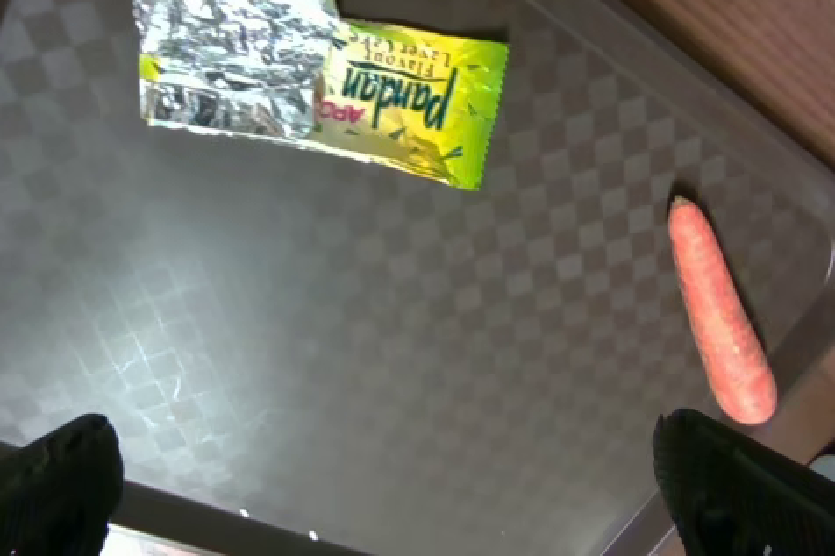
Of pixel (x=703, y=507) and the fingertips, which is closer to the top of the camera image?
The fingertips
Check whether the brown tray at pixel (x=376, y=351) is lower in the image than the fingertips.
No
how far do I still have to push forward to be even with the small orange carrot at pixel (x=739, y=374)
Approximately 6.0 inches
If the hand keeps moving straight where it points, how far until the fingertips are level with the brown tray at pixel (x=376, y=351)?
Approximately 5.7 inches
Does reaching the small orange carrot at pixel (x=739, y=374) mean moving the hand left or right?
Right
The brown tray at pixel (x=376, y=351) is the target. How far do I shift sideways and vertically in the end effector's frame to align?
Left 0.1 inches, then down 3.5 inches
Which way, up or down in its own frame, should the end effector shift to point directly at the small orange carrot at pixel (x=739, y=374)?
Down
